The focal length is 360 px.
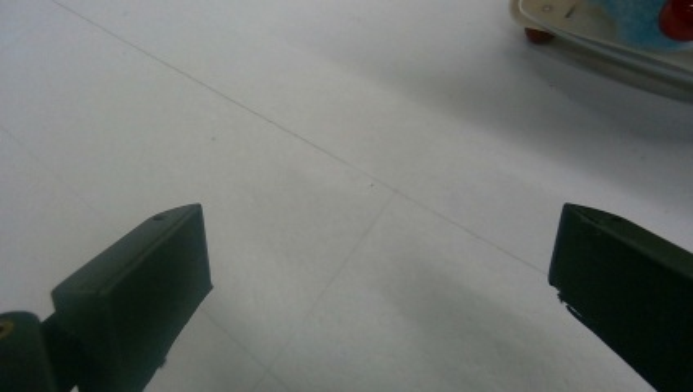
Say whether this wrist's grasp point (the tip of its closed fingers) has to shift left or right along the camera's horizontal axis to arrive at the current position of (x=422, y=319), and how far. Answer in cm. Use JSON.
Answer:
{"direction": "right", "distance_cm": 2.1}

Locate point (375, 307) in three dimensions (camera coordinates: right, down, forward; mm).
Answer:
(12, 45, 143)

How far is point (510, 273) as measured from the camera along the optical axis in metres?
0.140

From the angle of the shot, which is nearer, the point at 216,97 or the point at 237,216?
the point at 237,216

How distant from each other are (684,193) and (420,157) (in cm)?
10.7

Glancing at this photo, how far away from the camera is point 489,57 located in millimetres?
188

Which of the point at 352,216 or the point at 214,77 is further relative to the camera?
the point at 214,77

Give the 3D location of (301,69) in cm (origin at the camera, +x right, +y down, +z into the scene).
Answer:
(-2.6, -7.3, 20.5)

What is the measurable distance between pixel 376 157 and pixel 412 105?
0.036 meters

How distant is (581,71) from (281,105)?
0.507 ft

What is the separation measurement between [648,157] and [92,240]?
0.858 ft

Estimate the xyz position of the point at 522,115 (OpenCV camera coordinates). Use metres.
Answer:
(0.085, -0.039, 0.171)

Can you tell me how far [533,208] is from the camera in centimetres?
15.0

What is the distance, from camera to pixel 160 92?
21.4 cm

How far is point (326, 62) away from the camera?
0.204 metres

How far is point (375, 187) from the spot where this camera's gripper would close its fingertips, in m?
0.054

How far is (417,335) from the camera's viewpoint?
0.136 meters

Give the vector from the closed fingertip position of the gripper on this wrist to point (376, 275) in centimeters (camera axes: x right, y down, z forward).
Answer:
(0.4, 2.7, 3.6)

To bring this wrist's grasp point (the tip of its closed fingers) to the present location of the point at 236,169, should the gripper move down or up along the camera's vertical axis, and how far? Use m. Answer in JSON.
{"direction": "up", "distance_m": 0.020}

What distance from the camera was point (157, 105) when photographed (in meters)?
0.210

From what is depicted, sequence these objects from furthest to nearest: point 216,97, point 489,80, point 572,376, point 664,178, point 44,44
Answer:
point 44,44
point 216,97
point 489,80
point 664,178
point 572,376

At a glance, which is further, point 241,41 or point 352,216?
point 241,41

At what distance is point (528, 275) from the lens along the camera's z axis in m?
0.139

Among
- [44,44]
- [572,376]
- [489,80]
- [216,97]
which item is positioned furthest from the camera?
[44,44]

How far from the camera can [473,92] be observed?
0.592 feet

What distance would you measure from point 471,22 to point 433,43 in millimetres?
26

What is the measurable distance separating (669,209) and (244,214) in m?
0.181
